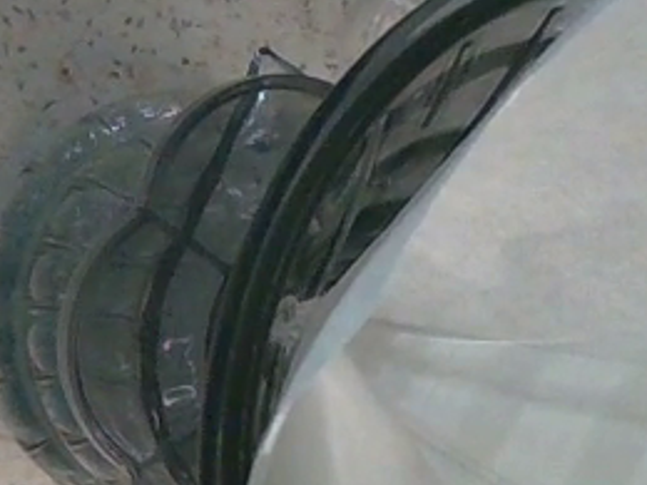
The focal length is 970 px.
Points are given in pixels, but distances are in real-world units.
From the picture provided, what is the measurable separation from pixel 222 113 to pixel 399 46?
7.1 cm

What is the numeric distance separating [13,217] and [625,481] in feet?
0.537

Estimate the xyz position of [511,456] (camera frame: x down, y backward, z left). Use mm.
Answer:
(34, -151, -29)

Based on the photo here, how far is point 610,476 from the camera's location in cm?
14.5

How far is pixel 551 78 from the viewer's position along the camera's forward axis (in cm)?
8.9

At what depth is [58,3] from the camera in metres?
0.247

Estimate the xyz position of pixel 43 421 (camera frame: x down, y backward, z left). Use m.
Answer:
(0.044, -0.232, 0.069)

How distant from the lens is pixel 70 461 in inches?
9.37

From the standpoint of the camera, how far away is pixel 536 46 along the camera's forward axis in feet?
0.357

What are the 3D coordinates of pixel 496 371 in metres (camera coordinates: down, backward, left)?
(0.021, -0.154, -0.027)

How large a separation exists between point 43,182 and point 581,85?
0.182 meters

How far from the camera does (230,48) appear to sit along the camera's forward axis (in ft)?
0.882

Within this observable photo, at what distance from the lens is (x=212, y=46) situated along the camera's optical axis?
0.266 metres

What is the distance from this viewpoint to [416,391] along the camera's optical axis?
0.158m

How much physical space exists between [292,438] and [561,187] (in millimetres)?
38

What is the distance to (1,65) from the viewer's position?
0.241 meters
